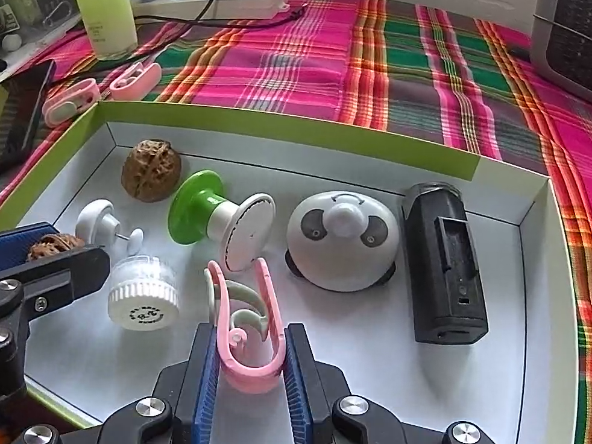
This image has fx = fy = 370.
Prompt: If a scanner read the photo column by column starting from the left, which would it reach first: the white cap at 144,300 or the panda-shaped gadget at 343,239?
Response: the white cap

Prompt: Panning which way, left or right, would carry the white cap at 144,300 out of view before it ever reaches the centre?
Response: right

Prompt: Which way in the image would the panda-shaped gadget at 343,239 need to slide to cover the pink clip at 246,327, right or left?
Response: left

